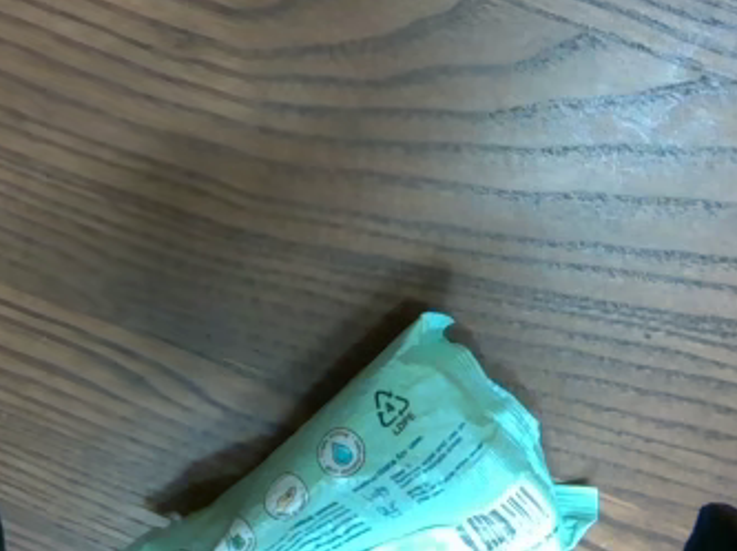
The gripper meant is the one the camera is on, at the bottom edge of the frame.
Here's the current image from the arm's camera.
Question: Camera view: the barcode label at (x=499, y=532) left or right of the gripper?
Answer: right

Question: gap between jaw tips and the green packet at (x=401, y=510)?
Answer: 104 millimeters

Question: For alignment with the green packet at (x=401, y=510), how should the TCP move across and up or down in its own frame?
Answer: 19 millimeters to the right; 68 millimeters down

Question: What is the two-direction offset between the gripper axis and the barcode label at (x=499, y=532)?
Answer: 46 millimeters to the right; 76 millimeters down

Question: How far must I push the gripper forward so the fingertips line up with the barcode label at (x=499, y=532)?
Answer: 76 millimeters

